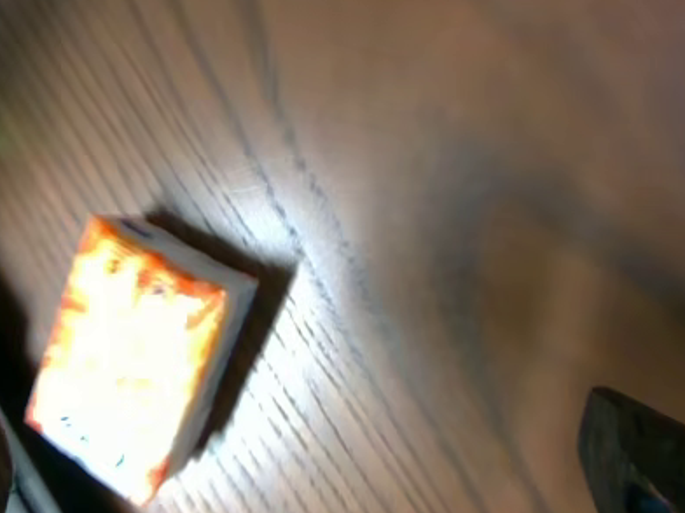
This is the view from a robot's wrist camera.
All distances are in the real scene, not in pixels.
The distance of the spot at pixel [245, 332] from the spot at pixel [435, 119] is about 3.4 inches.
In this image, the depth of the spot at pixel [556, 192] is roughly 6.2 inches.
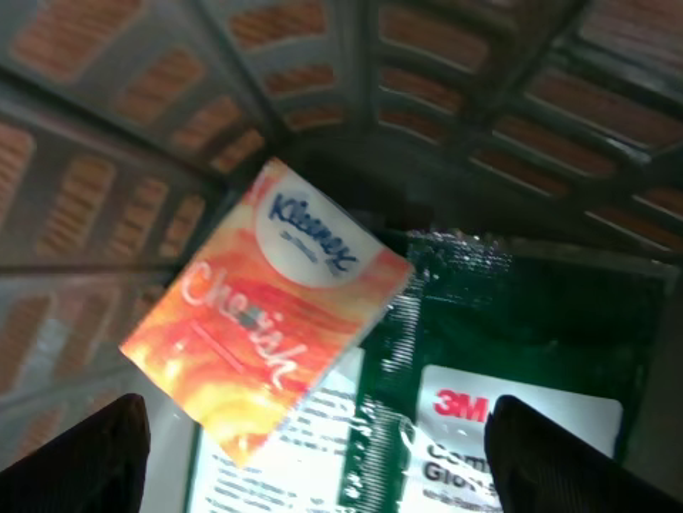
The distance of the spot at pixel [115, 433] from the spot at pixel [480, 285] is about 4.2 inches.
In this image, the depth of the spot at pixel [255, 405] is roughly 4.9 inches.
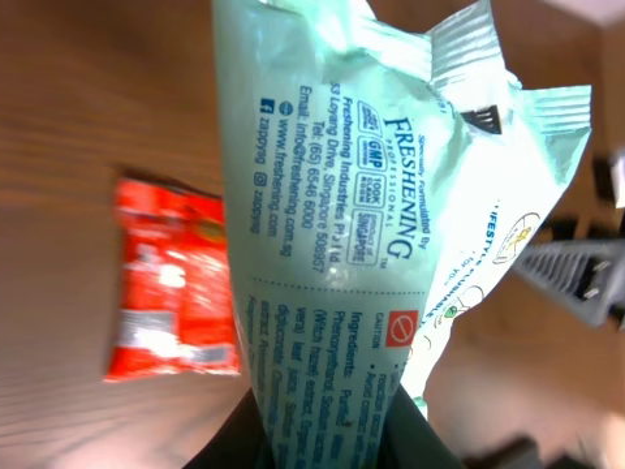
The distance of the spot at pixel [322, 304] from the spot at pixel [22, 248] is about 13.8 inches.
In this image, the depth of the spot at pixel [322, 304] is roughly 2.5 inches.
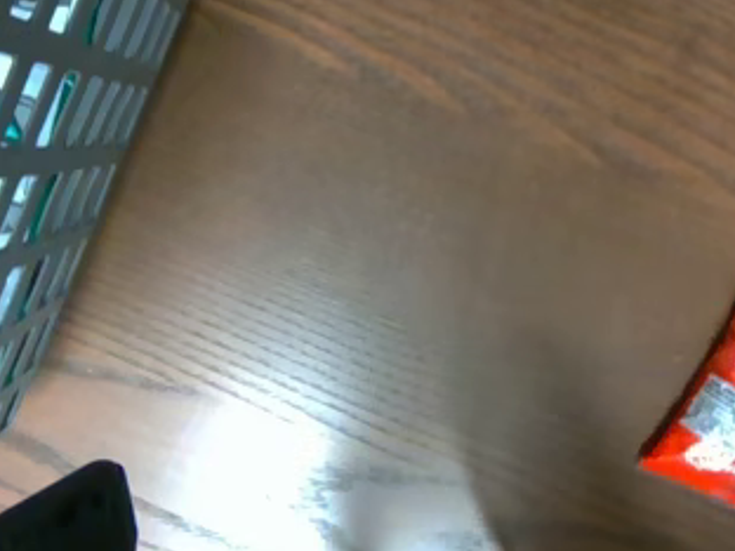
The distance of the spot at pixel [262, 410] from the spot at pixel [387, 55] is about 7.7 inches.
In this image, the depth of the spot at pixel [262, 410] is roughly 16.2 inches.
